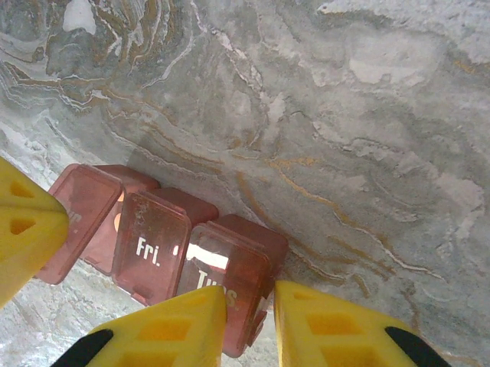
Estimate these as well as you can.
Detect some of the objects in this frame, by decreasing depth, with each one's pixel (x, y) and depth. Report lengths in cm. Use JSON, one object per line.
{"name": "red plastic pill box", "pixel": [93, 196], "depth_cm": 10.8}
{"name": "red plastic pill box", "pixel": [157, 225], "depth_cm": 10.1}
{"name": "red plastic pill box", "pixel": [237, 254], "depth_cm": 9.0}

